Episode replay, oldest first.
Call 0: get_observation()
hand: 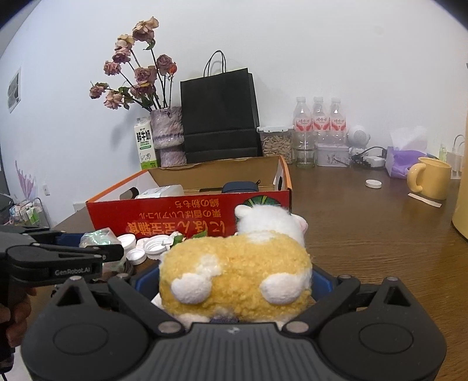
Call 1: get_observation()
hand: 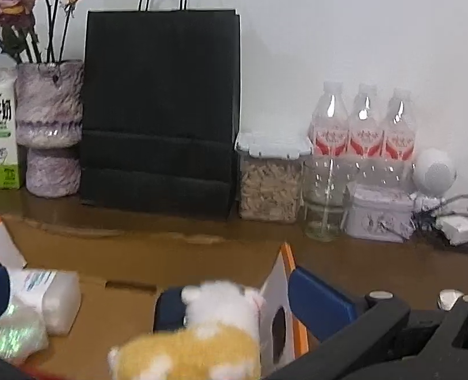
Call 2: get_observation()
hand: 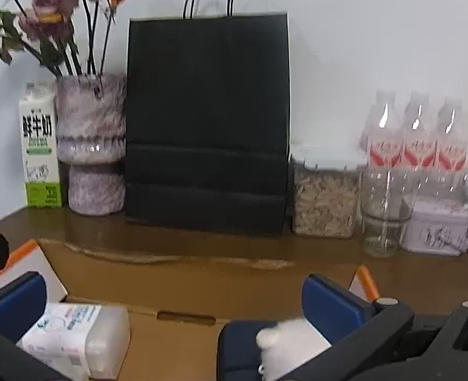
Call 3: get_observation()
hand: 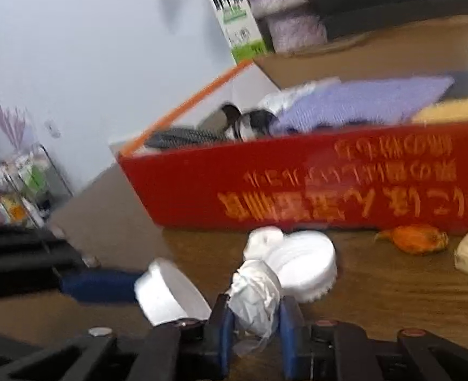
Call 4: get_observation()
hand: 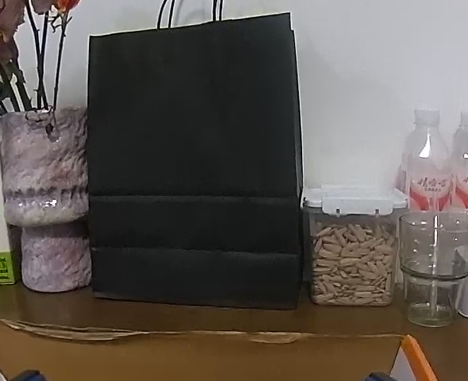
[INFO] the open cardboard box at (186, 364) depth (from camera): 30 cm
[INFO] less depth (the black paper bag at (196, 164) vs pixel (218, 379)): pixel (218, 379)
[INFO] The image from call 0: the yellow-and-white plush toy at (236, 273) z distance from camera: 9 cm
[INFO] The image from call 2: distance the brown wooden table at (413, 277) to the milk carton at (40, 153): 64 cm
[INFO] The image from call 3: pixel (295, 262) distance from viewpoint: 21 cm
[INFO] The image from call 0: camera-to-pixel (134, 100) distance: 66 cm
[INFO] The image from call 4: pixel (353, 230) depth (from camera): 51 cm
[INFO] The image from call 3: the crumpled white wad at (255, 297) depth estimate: 13 cm
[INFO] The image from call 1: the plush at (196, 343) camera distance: 27 cm
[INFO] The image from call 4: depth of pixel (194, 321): 50 cm
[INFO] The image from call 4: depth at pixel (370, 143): 60 cm
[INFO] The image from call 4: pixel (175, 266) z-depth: 55 cm
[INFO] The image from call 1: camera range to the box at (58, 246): 45 cm
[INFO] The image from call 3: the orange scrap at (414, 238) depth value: 19 cm
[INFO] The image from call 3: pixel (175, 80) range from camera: 105 cm
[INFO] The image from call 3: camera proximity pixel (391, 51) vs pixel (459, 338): pixel (459, 338)
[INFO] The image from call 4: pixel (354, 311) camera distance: 51 cm
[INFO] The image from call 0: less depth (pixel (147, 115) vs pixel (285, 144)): pixel (285, 144)
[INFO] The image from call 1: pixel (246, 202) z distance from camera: 68 cm
